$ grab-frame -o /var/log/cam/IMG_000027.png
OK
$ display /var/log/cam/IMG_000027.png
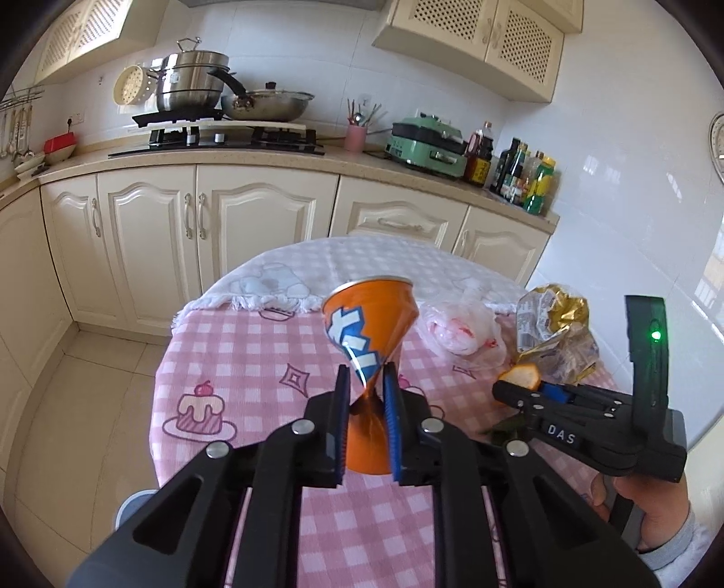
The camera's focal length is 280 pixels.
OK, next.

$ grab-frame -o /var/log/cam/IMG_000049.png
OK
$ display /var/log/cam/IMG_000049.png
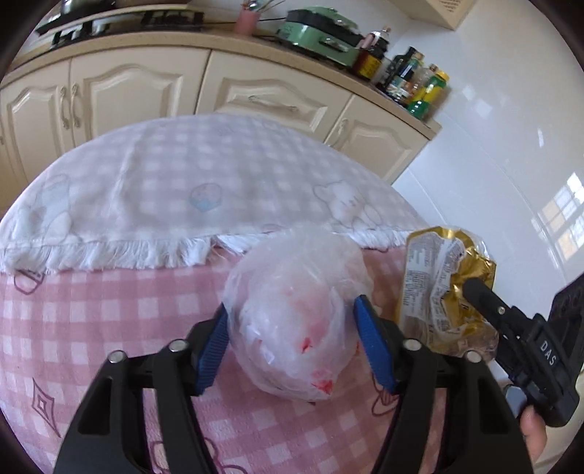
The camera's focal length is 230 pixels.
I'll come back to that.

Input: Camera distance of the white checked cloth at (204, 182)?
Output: 0.166m
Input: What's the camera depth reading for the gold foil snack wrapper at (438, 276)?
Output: 0.148m
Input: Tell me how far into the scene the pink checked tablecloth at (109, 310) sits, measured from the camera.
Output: 0.088m
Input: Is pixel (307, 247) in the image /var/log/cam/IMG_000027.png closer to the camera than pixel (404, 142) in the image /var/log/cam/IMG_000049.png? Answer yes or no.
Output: yes
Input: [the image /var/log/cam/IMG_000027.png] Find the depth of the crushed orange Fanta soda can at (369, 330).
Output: 0.127m
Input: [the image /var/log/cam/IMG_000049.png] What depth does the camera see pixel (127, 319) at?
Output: 0.091m
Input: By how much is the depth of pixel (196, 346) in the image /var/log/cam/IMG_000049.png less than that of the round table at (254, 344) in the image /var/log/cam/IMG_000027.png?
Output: 0.150m
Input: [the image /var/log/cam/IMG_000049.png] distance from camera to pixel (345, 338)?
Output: 0.108m
